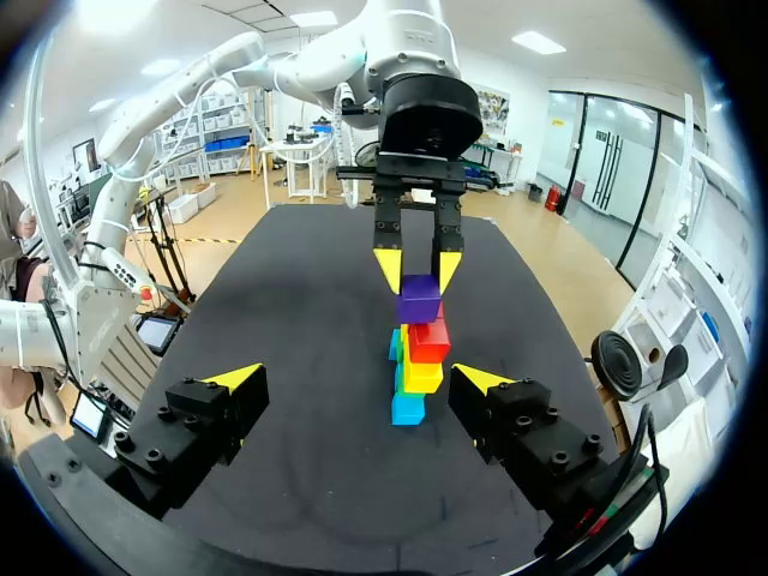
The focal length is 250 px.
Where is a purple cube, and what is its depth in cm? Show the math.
Position in the image: (420, 294)
Edge pixels: (418, 275), (418, 323)
Span in pixels = 323 − 275 = 48 px
Physical span ≈ 3.9 cm
Distance = focal length × physical span ÷ span in pixels = 250 × 3.9 ÷ 48 = 20.3 cm
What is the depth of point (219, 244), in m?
1.963
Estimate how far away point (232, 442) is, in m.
0.063
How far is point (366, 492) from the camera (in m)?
0.184
